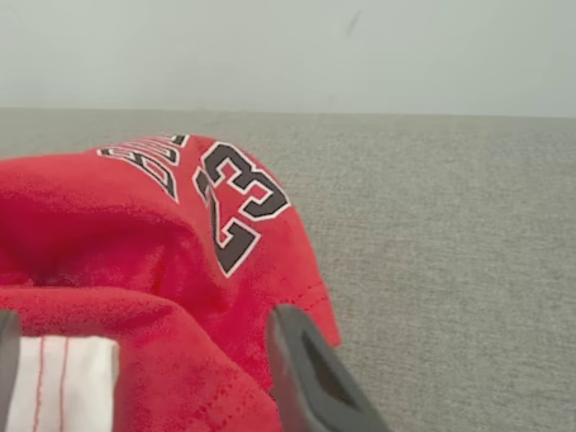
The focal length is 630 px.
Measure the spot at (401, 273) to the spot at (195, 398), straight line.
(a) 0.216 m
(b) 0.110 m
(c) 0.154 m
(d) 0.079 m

b

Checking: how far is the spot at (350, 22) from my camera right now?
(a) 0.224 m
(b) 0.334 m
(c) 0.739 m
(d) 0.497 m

d

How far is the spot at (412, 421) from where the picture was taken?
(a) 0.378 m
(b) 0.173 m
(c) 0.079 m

b

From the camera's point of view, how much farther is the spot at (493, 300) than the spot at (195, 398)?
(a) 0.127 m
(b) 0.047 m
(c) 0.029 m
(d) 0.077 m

d

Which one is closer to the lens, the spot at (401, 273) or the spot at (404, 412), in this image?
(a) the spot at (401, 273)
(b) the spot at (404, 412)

b

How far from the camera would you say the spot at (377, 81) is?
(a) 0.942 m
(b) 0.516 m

b

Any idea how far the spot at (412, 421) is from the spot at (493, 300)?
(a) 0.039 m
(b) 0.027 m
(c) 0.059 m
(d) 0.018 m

c

